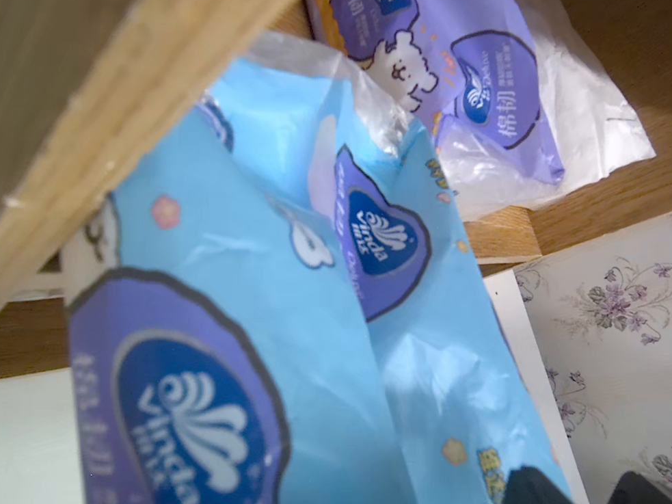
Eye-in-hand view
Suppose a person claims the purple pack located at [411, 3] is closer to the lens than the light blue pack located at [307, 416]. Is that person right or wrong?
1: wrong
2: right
1: wrong
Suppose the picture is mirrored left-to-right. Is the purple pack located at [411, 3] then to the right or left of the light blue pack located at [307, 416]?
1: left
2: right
1: left
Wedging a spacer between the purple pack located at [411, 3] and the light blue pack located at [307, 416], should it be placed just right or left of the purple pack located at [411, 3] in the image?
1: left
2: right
1: left
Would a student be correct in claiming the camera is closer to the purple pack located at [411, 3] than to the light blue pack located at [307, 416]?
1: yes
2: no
2: no
